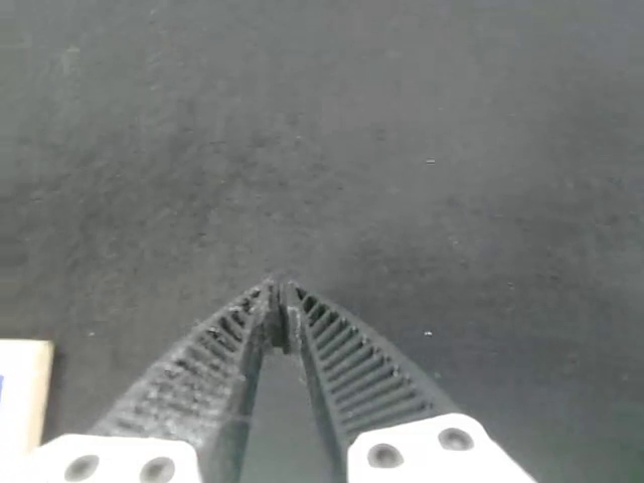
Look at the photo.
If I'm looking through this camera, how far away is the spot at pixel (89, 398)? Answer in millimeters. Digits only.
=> 158
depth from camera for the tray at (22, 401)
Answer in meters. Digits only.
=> 0.152
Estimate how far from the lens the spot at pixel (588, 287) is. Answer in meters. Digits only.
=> 0.161
